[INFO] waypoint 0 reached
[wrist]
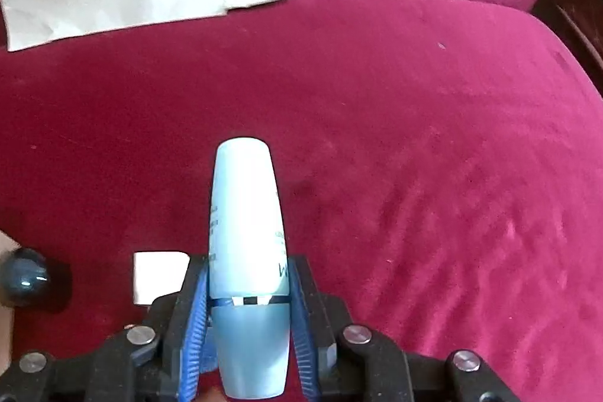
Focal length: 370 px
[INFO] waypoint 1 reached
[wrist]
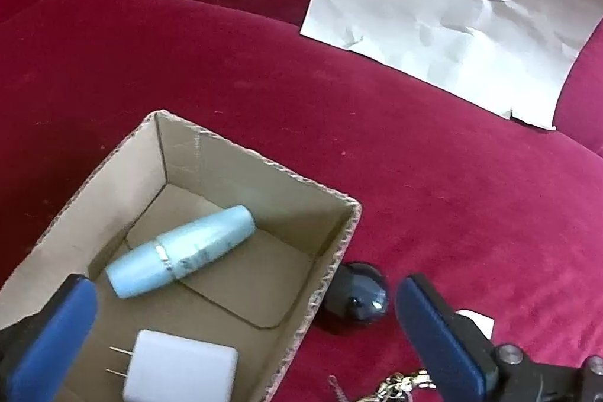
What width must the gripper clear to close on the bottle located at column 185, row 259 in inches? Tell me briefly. It measures about 1.0 inches.
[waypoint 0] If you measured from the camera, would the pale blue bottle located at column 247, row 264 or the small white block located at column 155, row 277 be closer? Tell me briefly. The pale blue bottle is closer to the camera.
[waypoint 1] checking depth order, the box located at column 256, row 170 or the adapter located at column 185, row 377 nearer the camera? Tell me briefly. The adapter sits closer.
